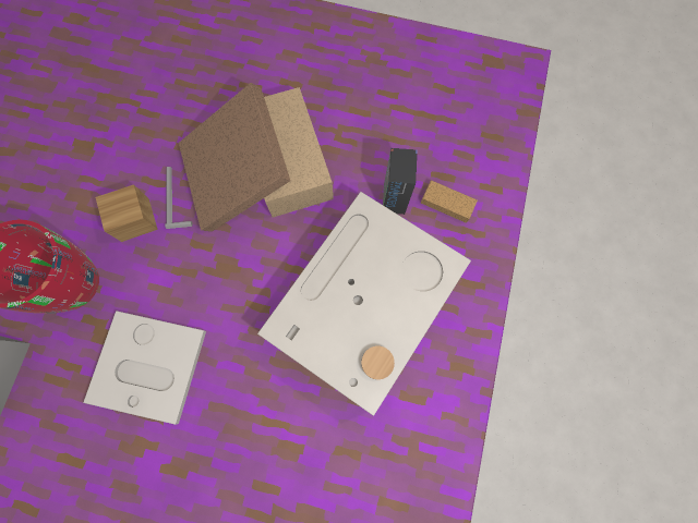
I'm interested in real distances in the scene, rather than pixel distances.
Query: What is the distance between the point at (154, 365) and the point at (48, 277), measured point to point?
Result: 6 inches.
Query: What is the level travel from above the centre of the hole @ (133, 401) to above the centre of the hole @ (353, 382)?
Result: 9 inches.
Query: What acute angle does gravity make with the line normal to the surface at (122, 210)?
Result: 0 deg.
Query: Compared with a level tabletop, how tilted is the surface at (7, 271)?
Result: 85 deg.
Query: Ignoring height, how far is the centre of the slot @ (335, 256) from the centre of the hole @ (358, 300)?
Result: 2 inches.
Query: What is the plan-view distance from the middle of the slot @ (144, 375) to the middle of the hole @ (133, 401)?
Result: 1 inch.
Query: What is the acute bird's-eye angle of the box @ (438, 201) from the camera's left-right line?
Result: 25 deg.
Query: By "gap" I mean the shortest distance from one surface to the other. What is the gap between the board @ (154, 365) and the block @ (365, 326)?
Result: 3 inches.
